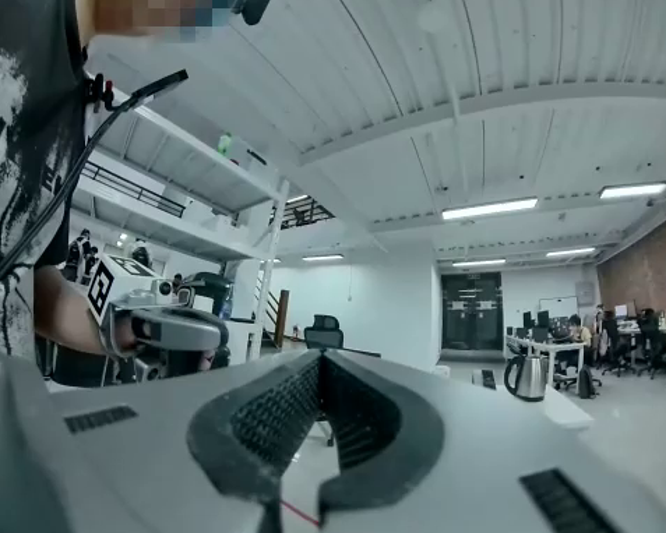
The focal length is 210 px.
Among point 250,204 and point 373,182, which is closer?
point 250,204

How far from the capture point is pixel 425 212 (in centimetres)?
327.8

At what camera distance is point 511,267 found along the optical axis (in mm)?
5007

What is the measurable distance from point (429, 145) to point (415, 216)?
1634 millimetres

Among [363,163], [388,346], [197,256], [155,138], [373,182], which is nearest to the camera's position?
[155,138]

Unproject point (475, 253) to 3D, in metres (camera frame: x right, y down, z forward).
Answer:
(3.443, -0.268, 4.509)

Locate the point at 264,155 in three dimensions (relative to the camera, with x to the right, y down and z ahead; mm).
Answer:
(-684, -1099, 1851)

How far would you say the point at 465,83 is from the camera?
1148 millimetres

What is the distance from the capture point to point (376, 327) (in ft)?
15.378

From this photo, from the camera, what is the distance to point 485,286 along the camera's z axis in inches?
220.21

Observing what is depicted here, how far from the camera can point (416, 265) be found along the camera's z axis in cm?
452.7

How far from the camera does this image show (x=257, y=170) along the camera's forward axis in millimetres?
1311

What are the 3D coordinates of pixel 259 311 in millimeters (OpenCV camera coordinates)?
(-424, 266, 1162)

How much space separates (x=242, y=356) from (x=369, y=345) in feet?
12.106

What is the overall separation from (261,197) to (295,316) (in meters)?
4.964

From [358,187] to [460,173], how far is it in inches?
54.58

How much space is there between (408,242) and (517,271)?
12.258 feet

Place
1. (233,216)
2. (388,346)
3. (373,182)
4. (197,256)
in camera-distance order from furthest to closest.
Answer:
(388,346) > (373,182) > (233,216) > (197,256)

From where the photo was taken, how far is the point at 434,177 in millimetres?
2391

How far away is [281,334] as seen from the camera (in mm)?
4414

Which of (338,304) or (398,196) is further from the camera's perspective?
(338,304)

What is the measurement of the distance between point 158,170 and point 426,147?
244.2cm

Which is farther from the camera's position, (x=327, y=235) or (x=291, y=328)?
(x=291, y=328)
